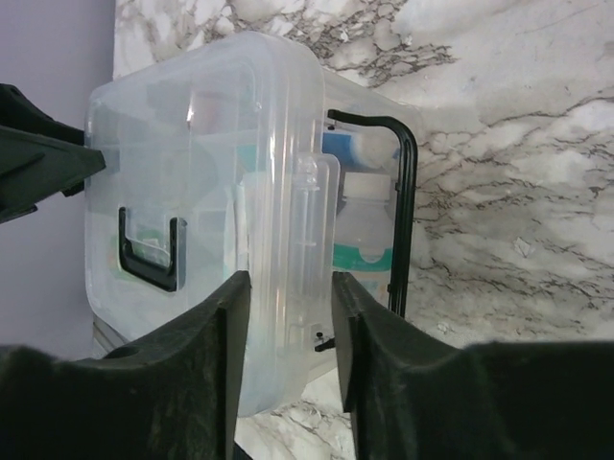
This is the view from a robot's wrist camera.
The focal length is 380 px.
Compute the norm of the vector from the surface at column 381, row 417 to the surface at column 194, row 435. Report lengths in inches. About 1.4 in
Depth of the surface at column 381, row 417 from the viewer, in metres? About 0.065 m
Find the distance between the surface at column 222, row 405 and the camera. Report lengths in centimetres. About 9.3 cm
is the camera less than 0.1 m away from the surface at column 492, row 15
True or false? False
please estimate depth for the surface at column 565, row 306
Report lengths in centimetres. About 19.1 cm
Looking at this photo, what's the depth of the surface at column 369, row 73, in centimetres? About 26.4 cm
